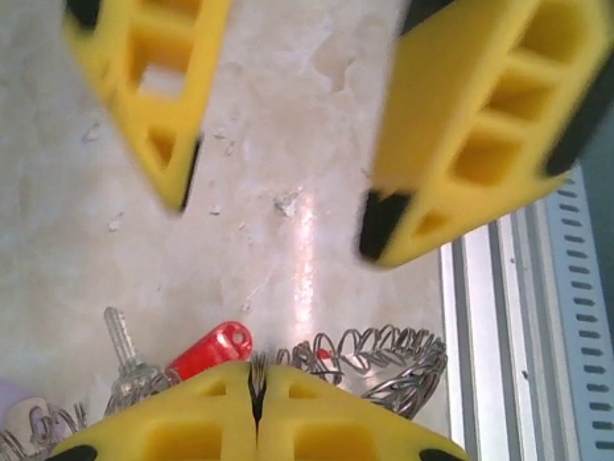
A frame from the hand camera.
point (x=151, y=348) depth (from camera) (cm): 25.1
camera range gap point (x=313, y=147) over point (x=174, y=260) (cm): 5.2
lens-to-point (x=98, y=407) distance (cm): 23.5
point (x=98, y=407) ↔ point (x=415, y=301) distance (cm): 18.3
